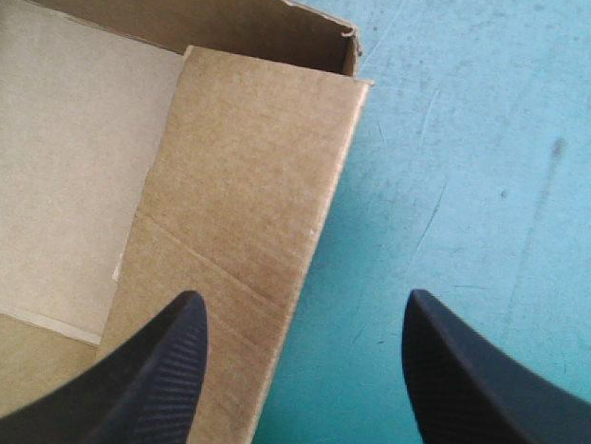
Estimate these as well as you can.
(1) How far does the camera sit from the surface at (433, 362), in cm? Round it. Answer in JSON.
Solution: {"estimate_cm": 10}
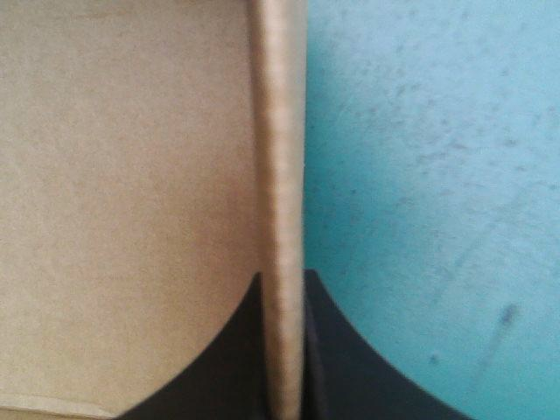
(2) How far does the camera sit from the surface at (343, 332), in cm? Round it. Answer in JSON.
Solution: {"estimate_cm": 9}
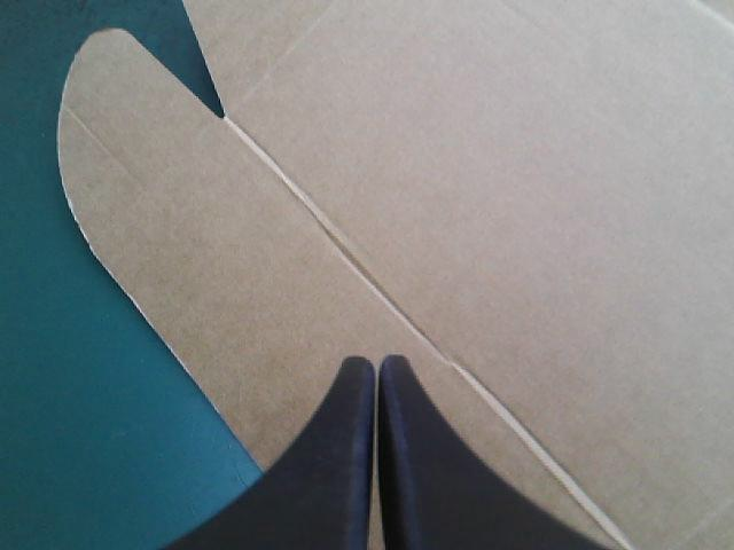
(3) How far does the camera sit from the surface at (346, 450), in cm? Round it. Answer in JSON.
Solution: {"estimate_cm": 8}
